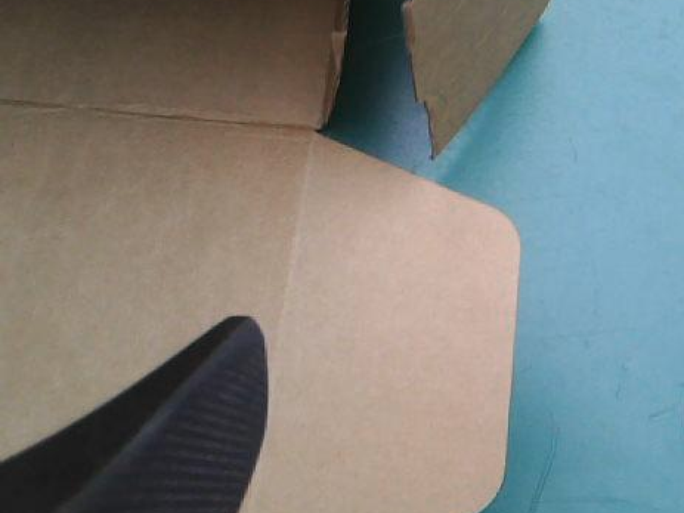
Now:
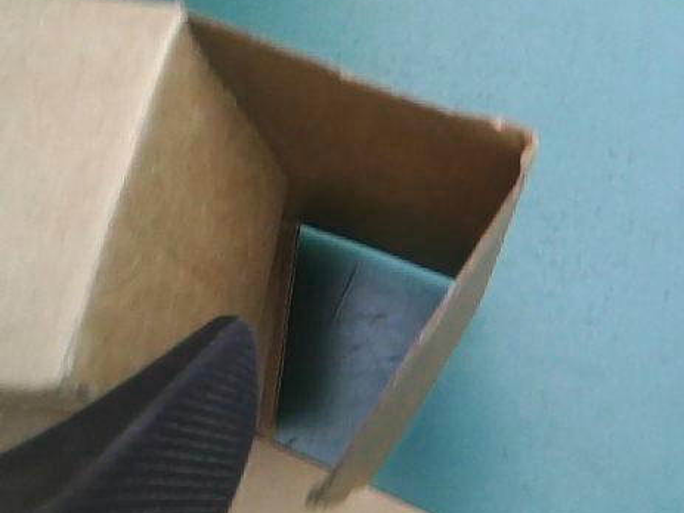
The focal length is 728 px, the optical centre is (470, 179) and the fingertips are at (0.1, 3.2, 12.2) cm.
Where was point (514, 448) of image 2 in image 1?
[586, 151]
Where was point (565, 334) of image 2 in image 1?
[636, 49]
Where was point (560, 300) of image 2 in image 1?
[631, 17]
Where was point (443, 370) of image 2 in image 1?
[510, 81]
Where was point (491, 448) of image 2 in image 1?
[561, 151]
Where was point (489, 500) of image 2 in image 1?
[561, 198]
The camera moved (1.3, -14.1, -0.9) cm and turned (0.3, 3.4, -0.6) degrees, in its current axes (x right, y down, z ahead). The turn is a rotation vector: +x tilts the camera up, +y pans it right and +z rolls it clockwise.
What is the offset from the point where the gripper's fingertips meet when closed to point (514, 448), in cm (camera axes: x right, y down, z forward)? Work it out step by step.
Match in image 1: (586, 151)
Lens distortion: small
Without the rotation = (586, 151) rotated by (-0.3, -3.4, 0.6) degrees = (542, 156)
Shift in y = 156 - 448 = -292 px
Pixels from centre = 156 - 179 = -23 px
Depth = (focal length × move down - pixels from centre × move ahead) / shift = (728 × (-14.1) - (-23) × (-0.9)) / (-292) = (-10264.8 - 20.7) / (-292) = -10285.5 / (-292) = 35.2 cm
Right of the camera = (x - centre x) × depth / focal length = (514 - 470) × 35.2 / 728 = 2.1 cm
Down from the camera = (y - centre y) × depth / focal length = (448 - 179) × 35.2 / 728 = 13.0 cm
From the fingertips = (right, down, depth) - fingertips = (2.1, 13.0, 35.2) - (0.1, 3.2, 12.2) = (2.0, 9.8, 23.0) cm
If I closed now, would that point be between the fingertips? no
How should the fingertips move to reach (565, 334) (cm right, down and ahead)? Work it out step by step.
Match in image 1: (636, 49)
Lens distortion: small
Without the rotation = (636, 49) rotated by (-0.3, -3.4, 0.6) degrees = (592, 56)
Shift in y = 56 - 334 = -278 px
Pixels from centre = 56 - 179 = -123 px
Depth = (focal length × move down - pixels from centre × move ahead) / shift = (728 × (-14.1) - (-123) × (-0.9)) / (-278) = (-10264.8 - 110.7) / (-278) = -10375.5 / (-278) = 37.3 cm
Right of the camera = (x - centre x) × depth / focal length = (565 - 470) × 37.3 / 728 = 4.9 cm
Down from the camera = (y - centre y) × depth / focal length = (334 - 179) × 37.3 / 728 = 7.9 cm
From the fingertips = (right, down, depth) - fingertips = (4.9, 7.9, 37.3) - (0.1, 3.2, 12.2) = (4.8, 4.7, 25.1) cm
If I closed now, would that point be between the fingertips? no
